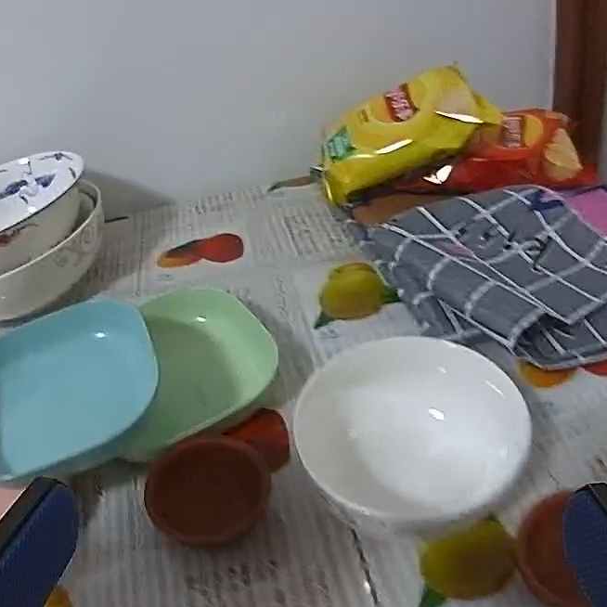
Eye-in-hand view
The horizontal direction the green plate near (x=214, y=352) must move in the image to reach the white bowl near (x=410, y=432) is right.
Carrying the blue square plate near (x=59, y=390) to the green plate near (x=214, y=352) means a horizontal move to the right in the frame.
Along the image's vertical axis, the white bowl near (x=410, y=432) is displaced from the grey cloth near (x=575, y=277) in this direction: down.
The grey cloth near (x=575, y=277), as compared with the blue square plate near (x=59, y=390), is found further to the right in the image.
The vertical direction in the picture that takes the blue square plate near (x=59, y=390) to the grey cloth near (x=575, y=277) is up.
